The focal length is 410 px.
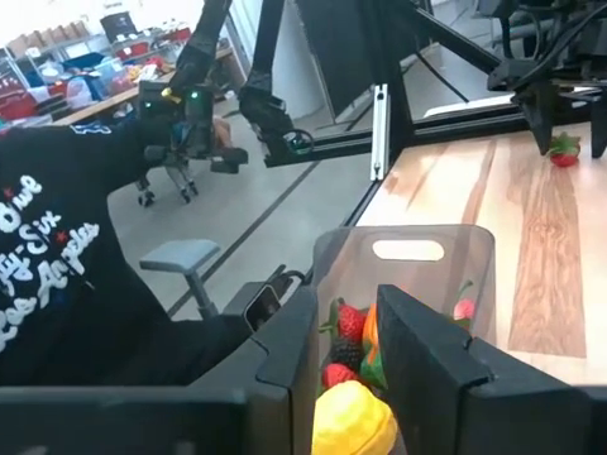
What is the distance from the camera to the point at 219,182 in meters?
3.730

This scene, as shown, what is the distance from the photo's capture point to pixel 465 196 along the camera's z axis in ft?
1.561

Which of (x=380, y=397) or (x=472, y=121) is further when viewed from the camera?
(x=472, y=121)

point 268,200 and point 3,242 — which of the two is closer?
point 3,242

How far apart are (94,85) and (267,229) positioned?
161.9cm

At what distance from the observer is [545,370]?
0.850ft

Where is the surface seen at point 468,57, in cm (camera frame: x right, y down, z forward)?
(22.4, -23.1, 55.4)

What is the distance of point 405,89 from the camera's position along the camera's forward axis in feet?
2.082

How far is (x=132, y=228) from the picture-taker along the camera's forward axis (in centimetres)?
342.7

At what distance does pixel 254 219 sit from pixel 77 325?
2.035 m

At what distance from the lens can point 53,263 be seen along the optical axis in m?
0.729

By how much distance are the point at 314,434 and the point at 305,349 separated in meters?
0.168

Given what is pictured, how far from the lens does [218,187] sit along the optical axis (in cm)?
363.5

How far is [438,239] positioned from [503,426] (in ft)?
0.849

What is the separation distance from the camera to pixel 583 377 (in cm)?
24.7

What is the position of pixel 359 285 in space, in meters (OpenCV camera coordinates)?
(0.048, 0.049, 0.351)

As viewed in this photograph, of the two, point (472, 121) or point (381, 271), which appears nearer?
point (381, 271)

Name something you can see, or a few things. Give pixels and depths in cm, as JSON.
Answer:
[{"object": "dark sweatshirt", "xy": [17, 253], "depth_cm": 69.8}]
